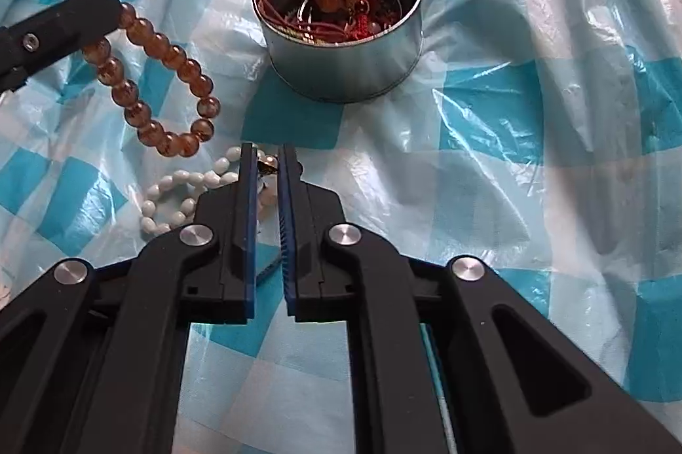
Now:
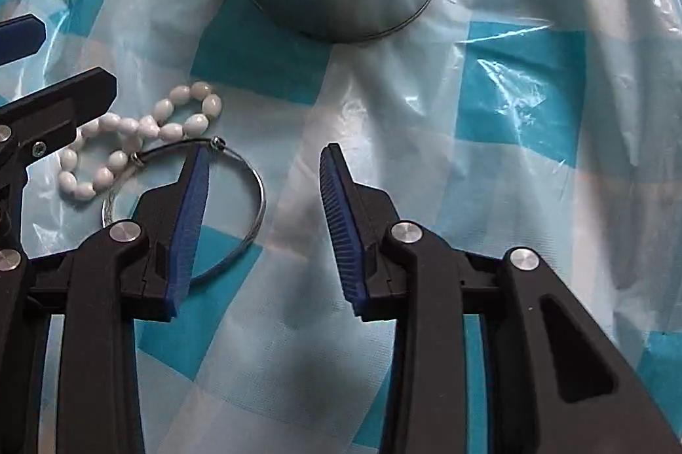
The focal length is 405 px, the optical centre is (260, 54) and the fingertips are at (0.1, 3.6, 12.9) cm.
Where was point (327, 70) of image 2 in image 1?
[341, 124]
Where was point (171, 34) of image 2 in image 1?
[223, 110]
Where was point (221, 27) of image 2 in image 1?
[260, 101]
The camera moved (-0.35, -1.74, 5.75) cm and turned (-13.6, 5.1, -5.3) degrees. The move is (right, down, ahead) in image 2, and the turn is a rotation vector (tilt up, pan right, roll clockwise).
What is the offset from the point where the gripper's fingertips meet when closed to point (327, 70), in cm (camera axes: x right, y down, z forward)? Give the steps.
In image 1: (341, 124)
Lens distortion: small
With the camera's turn undone = (341, 124) rotated by (13.6, -5.1, 5.3) degrees = (301, 32)
Parallax in y = 32 - 70 = -38 px
Pixels from centre = 32 - 54 = -22 px
Depth = (focal length * move down - pixels from centre * move ahead) / parallax = (405 * (-1.74) - (-22) * 5.75) / (-38) = (-704.7 - (-126.5)) / (-38) = -578.2 / (-38) = 15.2 cm
Right of the camera = (x - centre x) * depth / focal length = (327 - 260) * 15.2 / 405 = 2.5 cm
Down from the camera = (y - centre y) * depth / focal length = (70 - 54) * 15.2 / 405 = 0.6 cm
From the fingertips = (right, down, depth) - fingertips = (2.5, 0.6, 15.2) - (0.1, 3.6, 12.9) = (2.4, -3.0, 2.3) cm
Between the fingers? no
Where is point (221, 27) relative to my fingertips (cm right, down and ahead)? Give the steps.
In image 1: (260, 101)
Lens distortion: small
With the camera's turn undone = (260, 101) rotated by (13.6, -5.1, 5.3) degrees = (224, 3)
Parallax in y = 3 - 27 = -24 px
Pixels from centre = 3 - 54 = -51 px
Depth = (focal length * move down - pixels from centre * move ahead) / parallax = (405 * (-1.74) - (-51) * 5.75) / (-24) = (-704.7 - (-293.25)) / (-24) = -411.45 / (-24) = 17.1 cm
Right of the camera = (x - centre x) * depth / focal length = (221 - 260) * 17.1 / 405 = -1.6 cm
Down from the camera = (y - centre y) * depth / focal length = (27 - 54) * 17.1 / 405 = -1.1 cm
From the fingertips = (right, down, depth) - fingertips = (-1.6, -1.1, 17.1) - (0.1, 3.6, 12.9) = (-1.7, -4.7, 4.2) cm
Between the fingers? no
